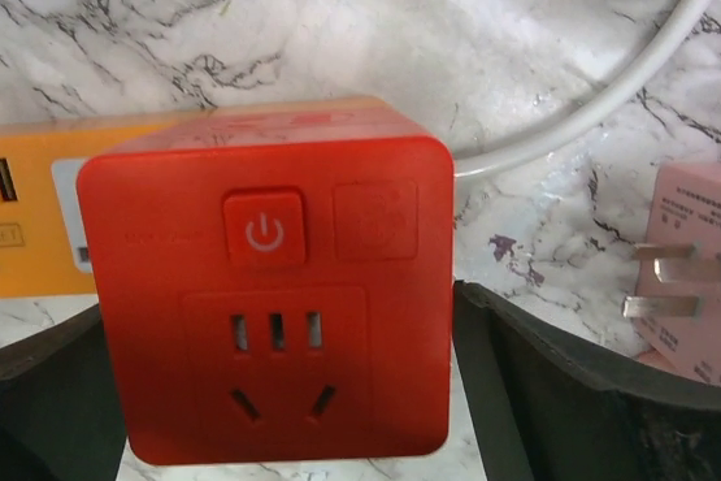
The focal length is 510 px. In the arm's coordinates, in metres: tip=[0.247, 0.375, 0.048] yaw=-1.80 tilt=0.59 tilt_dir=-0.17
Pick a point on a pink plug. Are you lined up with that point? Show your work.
Pink plug: at (693, 291)
Where the gripper would land: (306, 296)
Offset right in the image: about 0.113 m
Offset up in the image: about 0.001 m
Image right, in the arm's axes = (cos(yaw), sin(yaw)) = (cos(-1.80), sin(-1.80)) = (-0.227, -0.974)
Image up, in the arm's axes = (-sin(yaw), cos(yaw)) = (0.974, -0.227)
Move = offset right * image right + offset up * image up = 0.113 * (-0.227, -0.974) + 0.001 * (0.974, -0.227) = (-0.025, -0.110) m
Goal = tip + move = (0.247, 0.375) + (-0.025, -0.110) = (0.222, 0.265) m
Length of the move = sqrt((-0.025)^2 + (-0.110)^2) = 0.113 m
Lined up (within 0.02 m)? 0.113 >= 0.02, so no
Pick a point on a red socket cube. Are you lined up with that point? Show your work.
Red socket cube: at (270, 278)
Where the gripper would land: (306, 296)
Offset right in the image: about 0.000 m
Offset up in the image: about 0.029 m
Image right, in the arm's axes = (cos(yaw), sin(yaw)) = (cos(-1.80), sin(-1.80)) = (-0.227, -0.974)
Image up, in the arm's axes = (-sin(yaw), cos(yaw)) = (0.974, -0.227)
Move = offset right * image right + offset up * image up = 0.000 * (-0.227, -0.974) + 0.029 * (0.974, -0.227) = (0.028, -0.007) m
Goal = tip + move = (0.247, 0.375) + (0.028, -0.007) = (0.275, 0.368) m
Length of the move = sqrt(0.028^2 + (-0.007)^2) = 0.029 m
Lined up (within 0.02 m)? 0.029 >= 0.02, so no
